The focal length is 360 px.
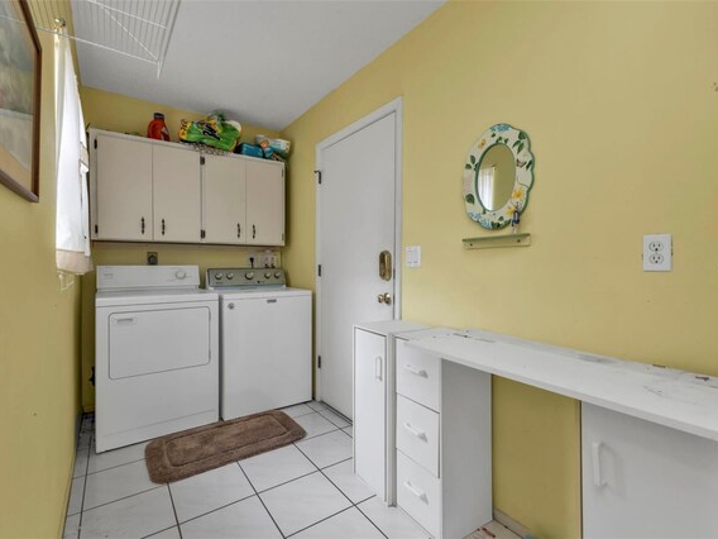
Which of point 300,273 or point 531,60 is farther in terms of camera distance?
point 300,273

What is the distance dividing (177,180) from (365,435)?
96.7 inches

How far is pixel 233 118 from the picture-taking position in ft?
11.0

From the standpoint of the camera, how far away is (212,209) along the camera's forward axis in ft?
10.2

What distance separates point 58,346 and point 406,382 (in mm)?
1582

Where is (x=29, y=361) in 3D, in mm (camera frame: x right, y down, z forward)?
(-942, 262, 1020)

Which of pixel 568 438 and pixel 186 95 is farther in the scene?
pixel 186 95

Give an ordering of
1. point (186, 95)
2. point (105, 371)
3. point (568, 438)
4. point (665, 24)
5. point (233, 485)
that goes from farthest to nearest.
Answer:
1. point (186, 95)
2. point (105, 371)
3. point (233, 485)
4. point (568, 438)
5. point (665, 24)

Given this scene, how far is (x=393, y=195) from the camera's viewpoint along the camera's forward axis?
230 centimetres

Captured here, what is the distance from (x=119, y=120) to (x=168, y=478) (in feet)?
8.95

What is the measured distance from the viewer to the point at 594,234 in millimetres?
1355

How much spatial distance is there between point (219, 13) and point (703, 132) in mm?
2309

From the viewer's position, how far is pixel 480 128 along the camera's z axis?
176cm

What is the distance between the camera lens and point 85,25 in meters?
2.09

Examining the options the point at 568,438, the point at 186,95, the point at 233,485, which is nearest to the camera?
the point at 568,438

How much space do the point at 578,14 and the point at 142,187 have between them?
295cm

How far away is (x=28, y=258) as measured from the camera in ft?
3.42

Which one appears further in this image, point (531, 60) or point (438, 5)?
point (438, 5)

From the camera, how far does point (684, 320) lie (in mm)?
1153

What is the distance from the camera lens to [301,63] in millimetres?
2495

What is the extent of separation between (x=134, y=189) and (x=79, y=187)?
139 cm

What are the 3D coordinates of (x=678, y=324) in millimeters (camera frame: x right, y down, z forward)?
(1051, 181, 1166)

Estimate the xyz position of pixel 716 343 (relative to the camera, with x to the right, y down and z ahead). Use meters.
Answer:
(1.10, 0.23, 1.09)
